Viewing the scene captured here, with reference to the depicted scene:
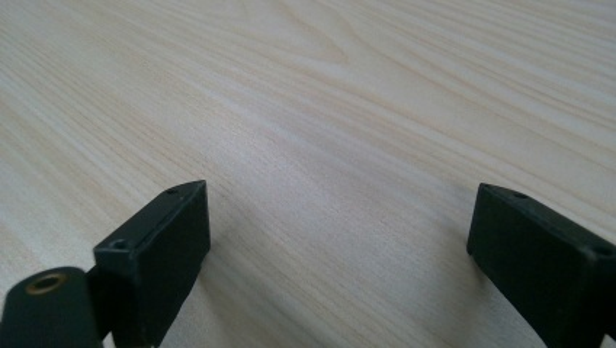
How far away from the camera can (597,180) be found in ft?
0.369

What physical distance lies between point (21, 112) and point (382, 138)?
14.6 centimetres

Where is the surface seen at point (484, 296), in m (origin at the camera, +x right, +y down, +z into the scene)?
(0.053, 0.037, 0.094)

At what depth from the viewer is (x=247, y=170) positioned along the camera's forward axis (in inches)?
4.51

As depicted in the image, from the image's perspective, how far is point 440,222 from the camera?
0.344 ft

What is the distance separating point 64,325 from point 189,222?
31 millimetres

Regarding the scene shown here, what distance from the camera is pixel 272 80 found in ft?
0.445

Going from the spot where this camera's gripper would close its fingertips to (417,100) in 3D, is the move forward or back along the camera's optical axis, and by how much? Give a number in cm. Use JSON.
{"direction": "forward", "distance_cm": 1.8}

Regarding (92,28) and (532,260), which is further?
(92,28)

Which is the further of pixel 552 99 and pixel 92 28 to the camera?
pixel 92 28

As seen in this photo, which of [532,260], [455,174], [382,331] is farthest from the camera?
[455,174]

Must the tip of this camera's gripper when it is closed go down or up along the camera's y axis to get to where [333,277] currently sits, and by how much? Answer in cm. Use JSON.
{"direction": "down", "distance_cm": 2.5}

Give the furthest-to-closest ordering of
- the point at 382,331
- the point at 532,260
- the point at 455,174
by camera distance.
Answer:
the point at 455,174, the point at 382,331, the point at 532,260

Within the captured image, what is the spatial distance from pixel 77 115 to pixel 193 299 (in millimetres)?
91

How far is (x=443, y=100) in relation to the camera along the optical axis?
0.131 m

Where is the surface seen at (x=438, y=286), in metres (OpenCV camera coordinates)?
(0.039, 0.034, 0.095)

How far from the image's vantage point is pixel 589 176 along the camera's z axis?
0.371 feet

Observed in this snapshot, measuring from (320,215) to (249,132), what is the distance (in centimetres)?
4.3

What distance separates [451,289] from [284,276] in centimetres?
5.1

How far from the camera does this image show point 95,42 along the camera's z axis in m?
0.147

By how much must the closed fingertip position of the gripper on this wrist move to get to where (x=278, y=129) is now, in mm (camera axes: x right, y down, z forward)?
(-20, -24, 11)

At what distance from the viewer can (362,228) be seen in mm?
104

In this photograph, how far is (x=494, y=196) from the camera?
7.7 cm

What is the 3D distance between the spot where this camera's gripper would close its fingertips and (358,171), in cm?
1.2

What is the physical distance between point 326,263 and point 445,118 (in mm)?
76

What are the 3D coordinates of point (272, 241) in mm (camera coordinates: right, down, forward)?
(-11, 22, 102)
